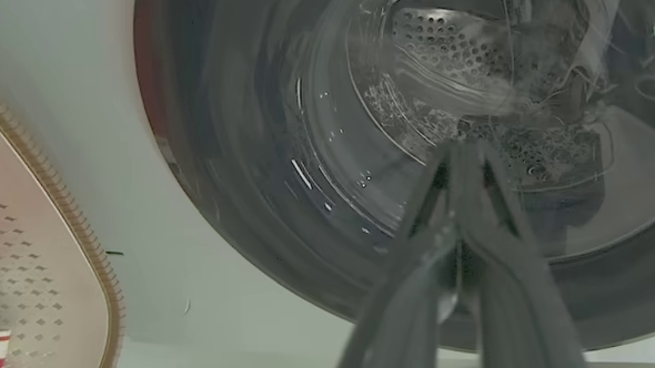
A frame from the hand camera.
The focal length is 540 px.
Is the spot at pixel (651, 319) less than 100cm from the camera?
Yes.
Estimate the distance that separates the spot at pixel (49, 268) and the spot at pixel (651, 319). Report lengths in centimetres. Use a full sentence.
The real-world distance between the spot at pixel (49, 268) and the spot at pixel (651, 319) is approximately 50.1cm.
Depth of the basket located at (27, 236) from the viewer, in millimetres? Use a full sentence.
The camera is separated from the basket located at (27, 236) by 488mm.
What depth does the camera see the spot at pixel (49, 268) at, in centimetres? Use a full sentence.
The distance from the camera to the spot at pixel (49, 268) is 50.5cm.
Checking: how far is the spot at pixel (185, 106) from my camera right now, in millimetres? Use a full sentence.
The spot at pixel (185, 106) appears at a camera distance of 401mm.
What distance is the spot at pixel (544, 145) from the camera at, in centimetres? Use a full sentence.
From where the picture was taken, the spot at pixel (544, 145) is about 42.0cm away.
